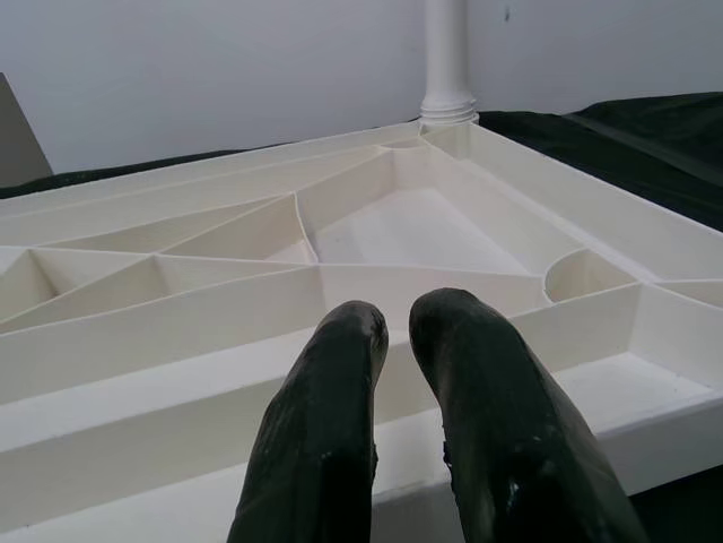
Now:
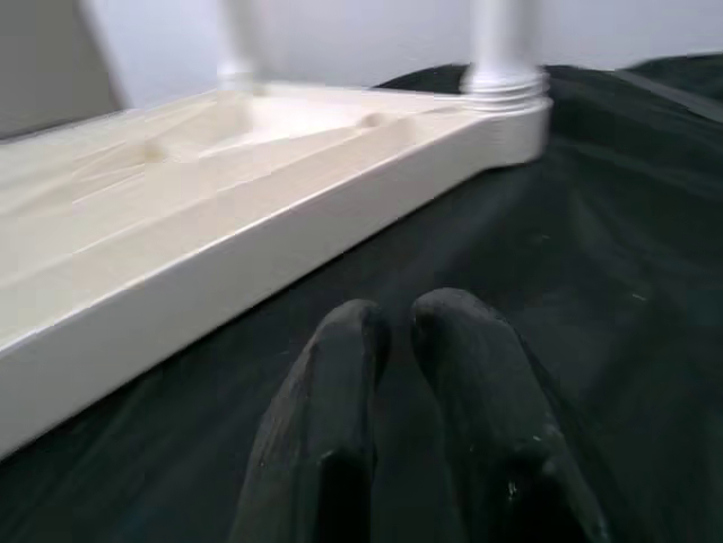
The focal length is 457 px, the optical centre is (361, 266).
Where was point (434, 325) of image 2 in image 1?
on the gripper
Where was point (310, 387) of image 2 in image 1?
on the gripper
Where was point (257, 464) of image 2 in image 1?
on the gripper
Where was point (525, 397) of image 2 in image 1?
on the gripper
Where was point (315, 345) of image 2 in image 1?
on the gripper
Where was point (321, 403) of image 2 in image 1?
on the gripper
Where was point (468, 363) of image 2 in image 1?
on the gripper
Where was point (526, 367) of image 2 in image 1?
on the gripper
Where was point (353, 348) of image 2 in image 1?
on the gripper
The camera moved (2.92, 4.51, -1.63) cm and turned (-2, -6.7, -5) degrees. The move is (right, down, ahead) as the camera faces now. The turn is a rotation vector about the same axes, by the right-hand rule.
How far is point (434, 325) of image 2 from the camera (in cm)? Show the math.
Match in image 1: it moves with the camera, so can't triangulate
Depth ≈ 8.4 cm
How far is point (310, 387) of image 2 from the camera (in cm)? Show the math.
Match in image 1: it moves with the camera, so can't triangulate
Depth ≈ 6.6 cm
